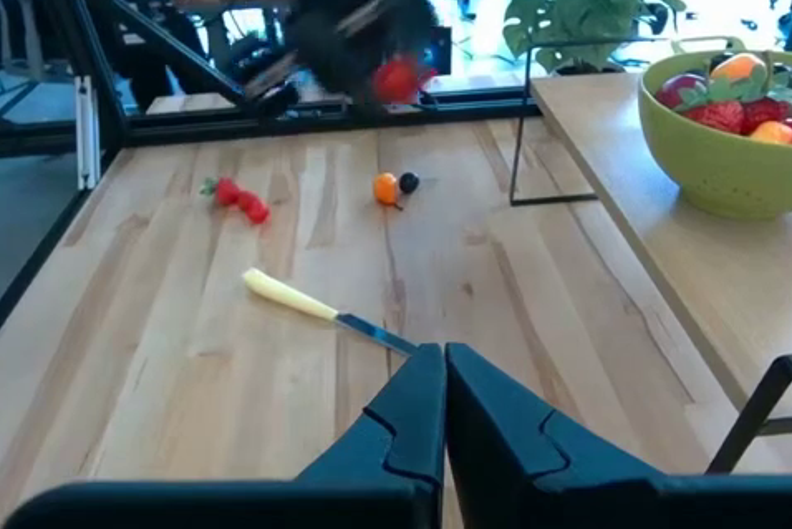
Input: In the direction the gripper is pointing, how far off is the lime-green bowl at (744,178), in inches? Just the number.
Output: 7.8
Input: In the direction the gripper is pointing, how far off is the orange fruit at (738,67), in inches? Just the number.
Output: 9.4
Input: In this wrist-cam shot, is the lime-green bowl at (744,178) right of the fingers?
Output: yes
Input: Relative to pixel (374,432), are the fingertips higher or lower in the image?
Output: higher
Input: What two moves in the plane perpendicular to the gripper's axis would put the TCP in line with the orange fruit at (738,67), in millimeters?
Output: right 185 / up 64
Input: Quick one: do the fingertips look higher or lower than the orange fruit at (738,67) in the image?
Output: lower
